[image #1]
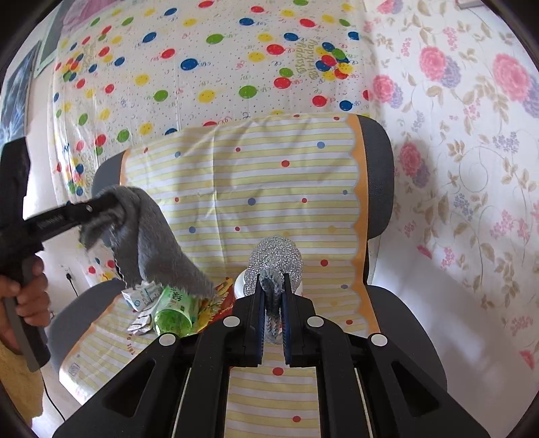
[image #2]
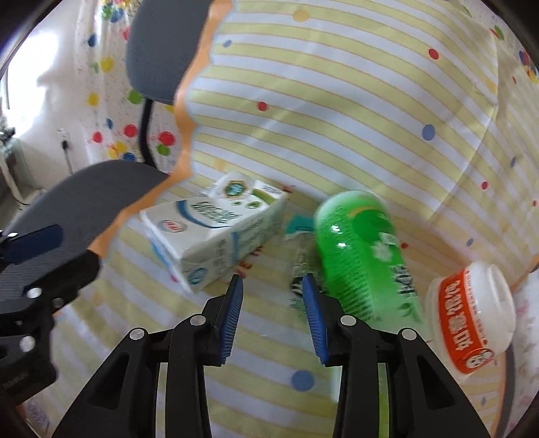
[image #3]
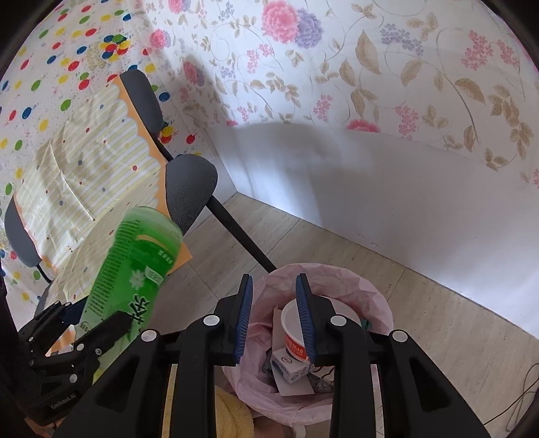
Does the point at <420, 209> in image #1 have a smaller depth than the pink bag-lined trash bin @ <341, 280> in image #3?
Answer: no
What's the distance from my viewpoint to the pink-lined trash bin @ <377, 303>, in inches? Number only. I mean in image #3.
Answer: 10.8
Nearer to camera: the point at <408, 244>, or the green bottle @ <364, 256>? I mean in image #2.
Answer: green bottle @ <364, 256>
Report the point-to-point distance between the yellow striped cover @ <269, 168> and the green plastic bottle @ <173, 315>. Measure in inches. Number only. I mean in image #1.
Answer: 12.3
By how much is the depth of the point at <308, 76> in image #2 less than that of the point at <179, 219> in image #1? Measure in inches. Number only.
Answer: 10.8
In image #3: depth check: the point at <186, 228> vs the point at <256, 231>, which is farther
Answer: point at <256, 231>
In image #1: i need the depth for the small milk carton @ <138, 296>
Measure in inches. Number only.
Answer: 14.2
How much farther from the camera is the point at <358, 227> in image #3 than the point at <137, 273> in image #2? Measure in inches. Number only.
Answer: 18.5
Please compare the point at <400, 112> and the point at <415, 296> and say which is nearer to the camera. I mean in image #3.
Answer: point at <400, 112>
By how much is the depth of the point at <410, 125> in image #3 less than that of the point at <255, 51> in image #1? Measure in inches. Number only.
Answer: 7.0
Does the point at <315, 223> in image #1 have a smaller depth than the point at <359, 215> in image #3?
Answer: yes
